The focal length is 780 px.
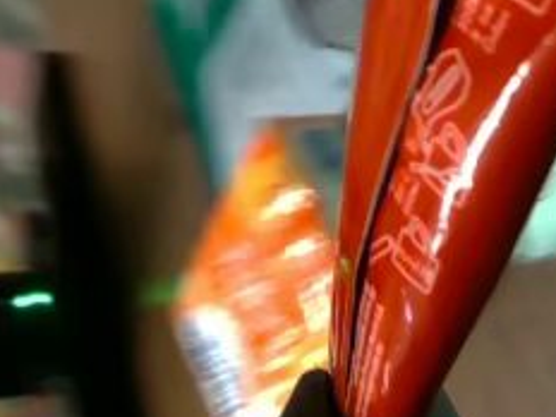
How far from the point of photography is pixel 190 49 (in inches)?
10.10

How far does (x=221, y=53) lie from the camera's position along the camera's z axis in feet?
0.760

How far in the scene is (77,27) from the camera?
49.9cm

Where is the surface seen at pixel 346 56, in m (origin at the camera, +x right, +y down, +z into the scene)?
(0.016, -0.034, 0.171)

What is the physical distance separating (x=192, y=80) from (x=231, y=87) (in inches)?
1.40

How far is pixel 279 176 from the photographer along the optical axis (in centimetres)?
16.1

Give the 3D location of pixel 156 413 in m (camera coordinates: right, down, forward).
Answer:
(-0.050, 0.086, 0.342)

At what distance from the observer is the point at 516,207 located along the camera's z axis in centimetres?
6.1

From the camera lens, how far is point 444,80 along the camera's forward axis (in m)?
0.062

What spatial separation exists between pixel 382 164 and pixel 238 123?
0.506 feet

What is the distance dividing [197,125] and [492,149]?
0.203m

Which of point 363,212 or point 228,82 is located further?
point 228,82

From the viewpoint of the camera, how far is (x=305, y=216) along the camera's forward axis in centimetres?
15.4

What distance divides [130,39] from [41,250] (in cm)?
12.2

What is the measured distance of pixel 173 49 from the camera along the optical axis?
279 millimetres

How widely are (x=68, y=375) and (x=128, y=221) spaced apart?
0.244 ft

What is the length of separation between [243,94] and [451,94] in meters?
0.160

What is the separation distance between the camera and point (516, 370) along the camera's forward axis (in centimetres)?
14.2

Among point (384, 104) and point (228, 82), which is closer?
point (384, 104)

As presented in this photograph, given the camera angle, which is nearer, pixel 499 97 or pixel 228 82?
pixel 499 97

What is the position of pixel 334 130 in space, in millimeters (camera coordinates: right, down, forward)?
(13, -17, 170)
